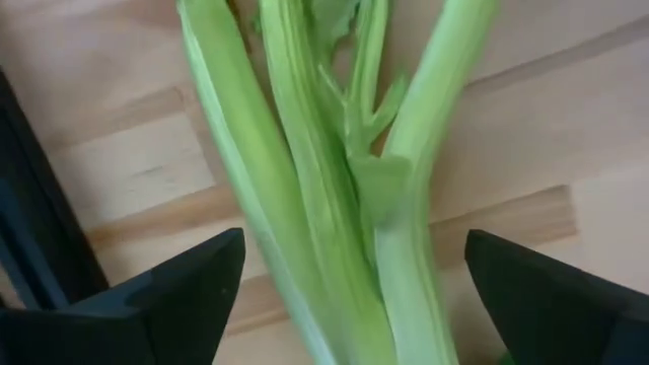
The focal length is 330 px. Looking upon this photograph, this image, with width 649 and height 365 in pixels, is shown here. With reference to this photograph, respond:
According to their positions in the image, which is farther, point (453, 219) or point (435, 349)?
point (453, 219)

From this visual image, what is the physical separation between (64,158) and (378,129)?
5.14 inches

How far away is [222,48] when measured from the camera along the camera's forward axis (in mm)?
104

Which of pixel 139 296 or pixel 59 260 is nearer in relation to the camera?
pixel 139 296

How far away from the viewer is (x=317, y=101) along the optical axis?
10.6cm

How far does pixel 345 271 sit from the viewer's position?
10.4 cm

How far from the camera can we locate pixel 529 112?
0.118 metres

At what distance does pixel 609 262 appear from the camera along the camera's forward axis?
4.95 inches

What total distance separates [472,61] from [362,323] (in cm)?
9.0

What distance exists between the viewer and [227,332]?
14.7 centimetres

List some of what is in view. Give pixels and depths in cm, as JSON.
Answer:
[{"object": "stalks", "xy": [335, 204], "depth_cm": 10.3}]

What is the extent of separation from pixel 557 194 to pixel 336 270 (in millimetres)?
89

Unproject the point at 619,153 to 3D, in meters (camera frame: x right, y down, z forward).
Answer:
(0.106, -0.012, 0.118)

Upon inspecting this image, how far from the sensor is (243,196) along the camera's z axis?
10.7cm

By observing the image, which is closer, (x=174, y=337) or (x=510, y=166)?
(x=174, y=337)

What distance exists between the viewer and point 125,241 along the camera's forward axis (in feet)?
0.466

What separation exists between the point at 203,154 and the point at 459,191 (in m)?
0.102

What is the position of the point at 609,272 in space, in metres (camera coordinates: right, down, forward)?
(0.110, 0.034, 0.126)
